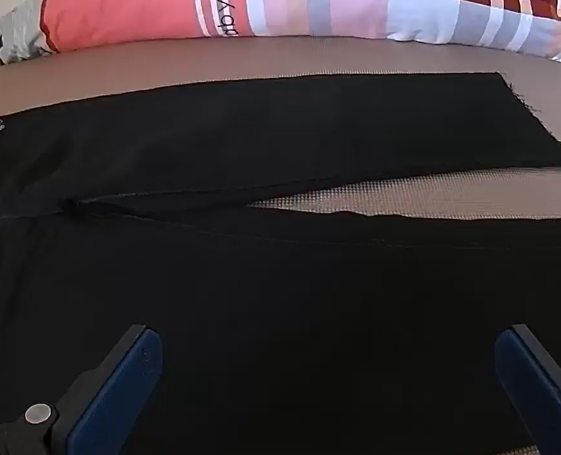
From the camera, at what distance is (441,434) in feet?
0.609

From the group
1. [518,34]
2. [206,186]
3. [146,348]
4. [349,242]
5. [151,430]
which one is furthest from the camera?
[518,34]

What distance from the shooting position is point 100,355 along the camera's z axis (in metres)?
0.228

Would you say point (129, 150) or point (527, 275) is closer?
point (527, 275)

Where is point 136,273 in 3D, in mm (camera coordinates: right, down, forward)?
(-104, 33, 268)

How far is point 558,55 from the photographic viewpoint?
49.0 centimetres

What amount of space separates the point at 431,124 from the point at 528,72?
0.879 feet

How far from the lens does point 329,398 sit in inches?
8.13

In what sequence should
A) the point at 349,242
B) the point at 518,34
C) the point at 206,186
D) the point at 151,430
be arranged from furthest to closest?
the point at 518,34, the point at 206,186, the point at 349,242, the point at 151,430

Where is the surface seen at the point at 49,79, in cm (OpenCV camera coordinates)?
(-35.6, -21.5, 49.2)

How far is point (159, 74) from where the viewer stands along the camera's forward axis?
0.466 meters

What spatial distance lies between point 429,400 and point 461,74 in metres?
0.418

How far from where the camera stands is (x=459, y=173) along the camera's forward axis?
1.074 feet

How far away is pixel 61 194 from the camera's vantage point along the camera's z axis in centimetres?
31.6

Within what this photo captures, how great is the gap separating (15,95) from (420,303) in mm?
601

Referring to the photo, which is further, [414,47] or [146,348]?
[414,47]

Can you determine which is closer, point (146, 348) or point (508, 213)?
point (146, 348)

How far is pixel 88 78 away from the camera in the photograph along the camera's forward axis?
479 millimetres

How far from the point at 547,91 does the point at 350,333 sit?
0.463m

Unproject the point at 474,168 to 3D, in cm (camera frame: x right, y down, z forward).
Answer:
(17.8, -5.4, 32.9)

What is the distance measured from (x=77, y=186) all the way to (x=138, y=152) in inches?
2.66

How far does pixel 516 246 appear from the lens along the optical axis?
0.268 m

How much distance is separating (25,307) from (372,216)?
27.7 centimetres
